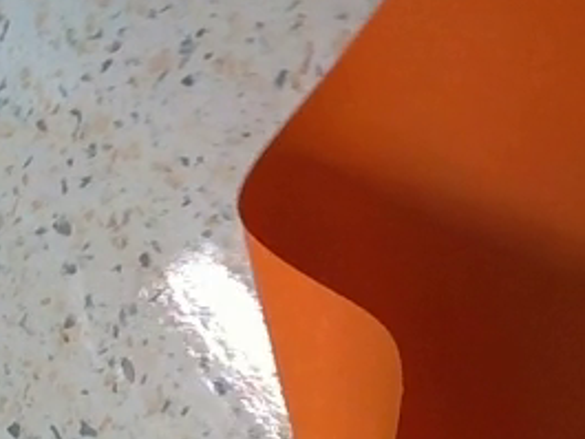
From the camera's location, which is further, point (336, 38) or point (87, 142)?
point (87, 142)

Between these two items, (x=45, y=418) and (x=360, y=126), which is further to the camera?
(x=45, y=418)

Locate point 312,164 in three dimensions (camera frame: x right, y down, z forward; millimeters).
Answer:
(3, -9, 141)

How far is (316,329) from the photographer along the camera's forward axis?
13.5cm

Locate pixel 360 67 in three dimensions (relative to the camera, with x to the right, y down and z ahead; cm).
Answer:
(1.1, -2.5, 13.9)

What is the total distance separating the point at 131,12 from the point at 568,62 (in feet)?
0.272

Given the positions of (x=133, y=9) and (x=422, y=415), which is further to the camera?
(x=133, y=9)

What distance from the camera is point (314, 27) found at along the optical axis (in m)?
0.144

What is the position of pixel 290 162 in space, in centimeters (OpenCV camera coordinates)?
(0.0, -1.0, 14.4)

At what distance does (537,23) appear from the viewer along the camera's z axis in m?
0.124

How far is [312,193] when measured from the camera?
5.54 inches

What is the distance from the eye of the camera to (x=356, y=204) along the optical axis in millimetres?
136

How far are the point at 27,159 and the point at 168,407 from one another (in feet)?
0.188

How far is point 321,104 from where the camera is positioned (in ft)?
0.466

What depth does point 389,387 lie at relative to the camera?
0.124 m

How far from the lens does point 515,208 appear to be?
0.124 m

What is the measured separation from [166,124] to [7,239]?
0.043 m

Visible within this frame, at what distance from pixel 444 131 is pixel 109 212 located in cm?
6.6

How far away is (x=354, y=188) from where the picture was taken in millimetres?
137

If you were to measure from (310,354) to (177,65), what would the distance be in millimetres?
58

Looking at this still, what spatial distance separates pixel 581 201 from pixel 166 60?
0.260ft
